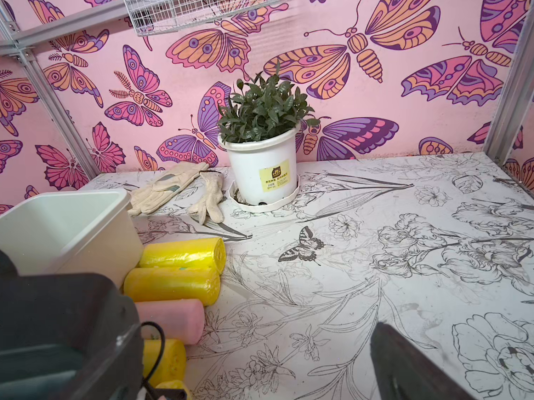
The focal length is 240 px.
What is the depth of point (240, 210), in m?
0.520
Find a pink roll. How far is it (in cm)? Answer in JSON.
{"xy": [179, 316], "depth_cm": 29.3}
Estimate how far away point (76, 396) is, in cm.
6.3
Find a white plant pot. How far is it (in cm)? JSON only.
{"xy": [262, 161], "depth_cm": 44.4}
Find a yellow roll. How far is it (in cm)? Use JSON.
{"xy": [158, 283], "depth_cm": 33.6}
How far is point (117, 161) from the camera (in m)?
0.845
